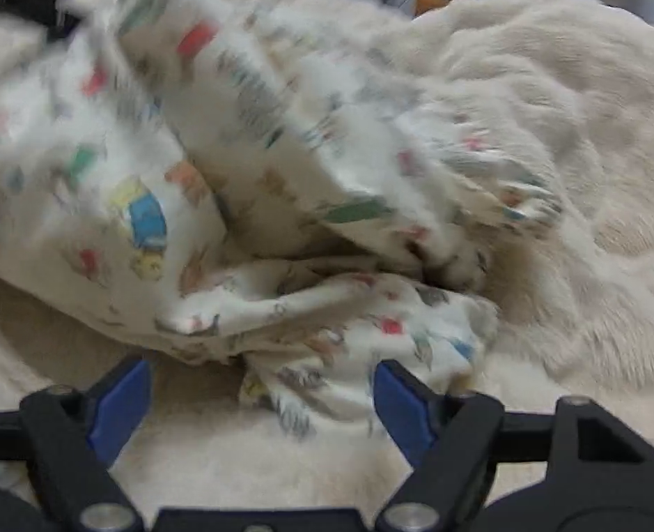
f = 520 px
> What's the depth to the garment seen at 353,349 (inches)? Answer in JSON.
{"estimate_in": 7.7}
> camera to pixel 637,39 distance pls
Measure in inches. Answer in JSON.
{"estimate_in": 19.9}
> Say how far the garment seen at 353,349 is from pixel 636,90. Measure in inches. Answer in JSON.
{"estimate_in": 18.9}
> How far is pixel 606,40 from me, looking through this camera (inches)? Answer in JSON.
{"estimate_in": 19.9}
